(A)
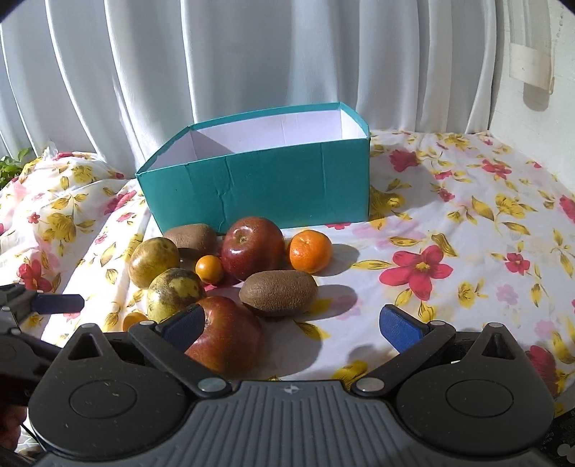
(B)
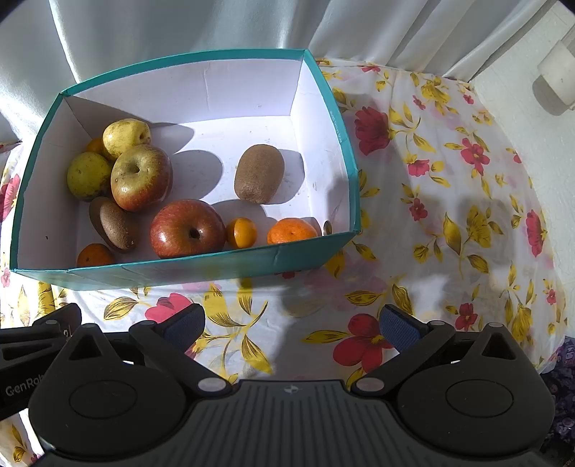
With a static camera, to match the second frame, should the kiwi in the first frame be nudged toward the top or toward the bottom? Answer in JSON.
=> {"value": "toward the top"}
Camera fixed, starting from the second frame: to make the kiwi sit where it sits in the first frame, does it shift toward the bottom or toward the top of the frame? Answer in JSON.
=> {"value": "toward the bottom"}
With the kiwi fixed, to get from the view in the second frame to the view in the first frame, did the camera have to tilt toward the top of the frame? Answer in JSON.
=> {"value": "yes"}
